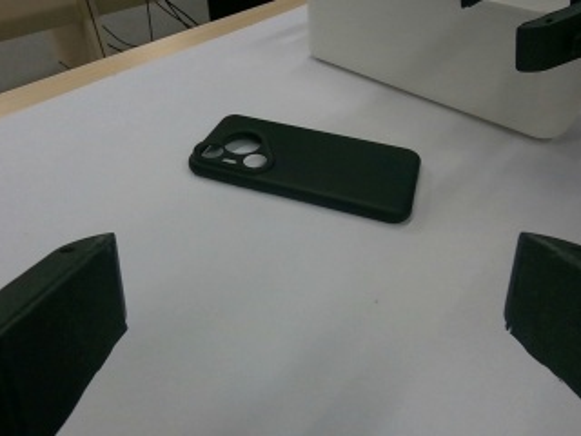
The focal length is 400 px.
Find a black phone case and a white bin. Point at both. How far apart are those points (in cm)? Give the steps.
Black phone case: pixel (349, 175), depth ≈ 28.3 cm
White bin: pixel (434, 48), depth ≈ 33.6 cm
Offset in the image plane ≈ 14.1 cm
Depth offset = 33.6 - 28.3 = 5.3 cm
Straight-line distance = √(offset in the image plane² + depth offset²) = √(14.1² + 5.3²) = 15.1 cm
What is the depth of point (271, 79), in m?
0.410
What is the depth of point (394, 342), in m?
0.203
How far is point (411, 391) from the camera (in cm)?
18.5
